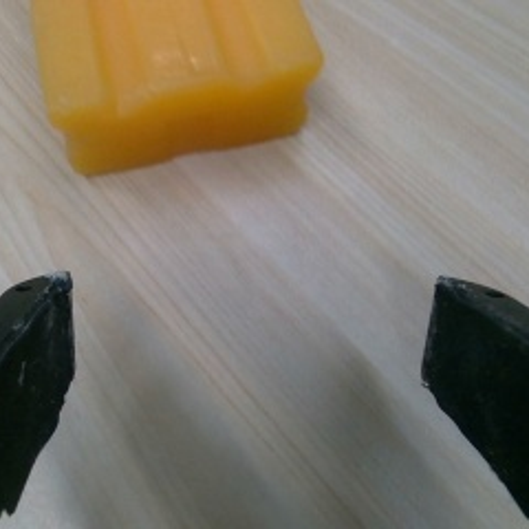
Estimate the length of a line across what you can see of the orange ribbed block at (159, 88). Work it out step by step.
Actual size ≈ 6.8 cm
Opposite edges: (42, 88), (307, 88)
Apparent size = 307 − 42 = 265 px
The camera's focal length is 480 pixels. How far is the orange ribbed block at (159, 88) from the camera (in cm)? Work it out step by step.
Depth = focal length × actual size / apparent size = 480 × 6.8 / 265 = 12.3 cm
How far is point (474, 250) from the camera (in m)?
0.14
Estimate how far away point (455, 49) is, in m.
0.16
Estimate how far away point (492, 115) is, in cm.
15.2
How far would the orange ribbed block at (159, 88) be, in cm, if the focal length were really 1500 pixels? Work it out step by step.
Depth = focal length × actual size / apparent size = 1500 × 6.8 / 265 = 38.5 cm
